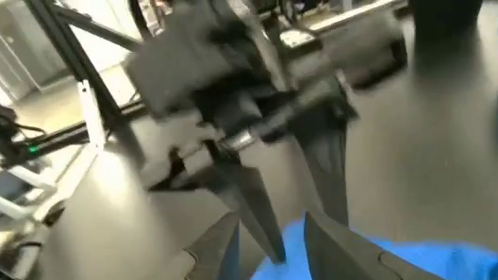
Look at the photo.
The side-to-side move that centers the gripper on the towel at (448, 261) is 10 cm right.
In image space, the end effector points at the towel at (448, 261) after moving down.
